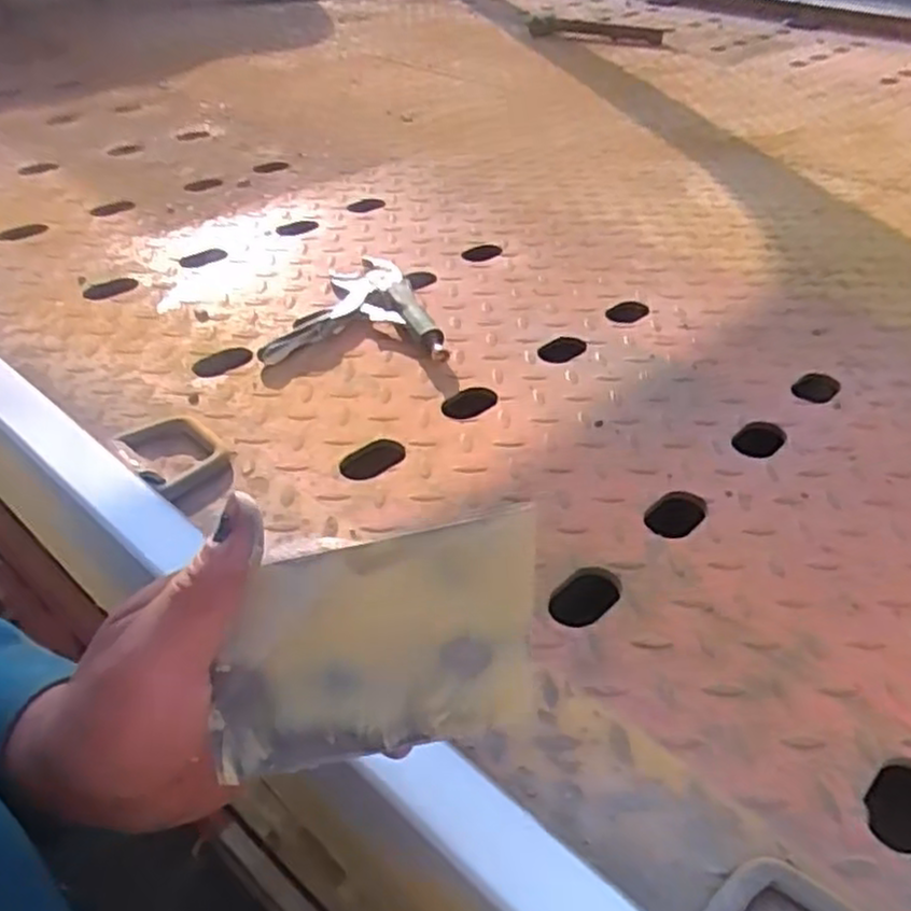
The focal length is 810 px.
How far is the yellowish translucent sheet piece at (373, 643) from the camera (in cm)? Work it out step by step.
Edges: (213, 686), (533, 612)
True span across the line of sight ≈ 11.9 cm
Span in the image = √((533 − 213)² + (686 − 612)²) = 328 px
Distance from the camera = focal length × true span / span in the image = 810 × 11.9 / 328 = 29.4 cm
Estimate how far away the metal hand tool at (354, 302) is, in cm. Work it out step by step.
Edges: (256, 355), (446, 347)
True span across the line of sight ≈ 18.8 cm
Span in the image = √((446 − 256)² + (355 − 347)²) = 190 px
Distance from the camera = focal length × true span / span in the image = 810 × 18.8 / 190 = 80.1 cm
